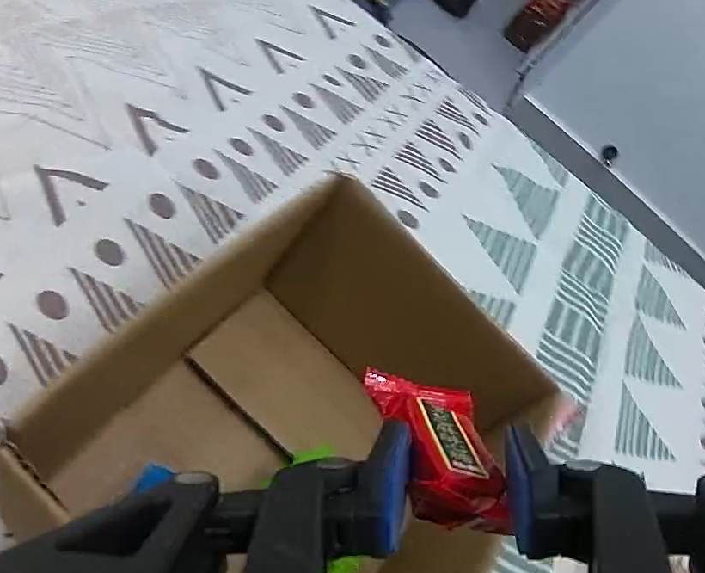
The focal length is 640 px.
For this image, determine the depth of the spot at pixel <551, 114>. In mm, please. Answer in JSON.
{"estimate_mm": 1542}
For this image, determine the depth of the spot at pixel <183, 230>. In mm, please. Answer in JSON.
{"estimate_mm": 355}
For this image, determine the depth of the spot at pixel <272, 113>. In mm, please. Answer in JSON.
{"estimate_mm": 462}
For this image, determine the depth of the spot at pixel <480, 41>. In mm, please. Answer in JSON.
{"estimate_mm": 1716}
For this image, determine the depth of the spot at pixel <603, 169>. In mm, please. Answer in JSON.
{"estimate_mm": 1531}
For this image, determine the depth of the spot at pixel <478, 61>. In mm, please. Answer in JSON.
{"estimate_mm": 1650}
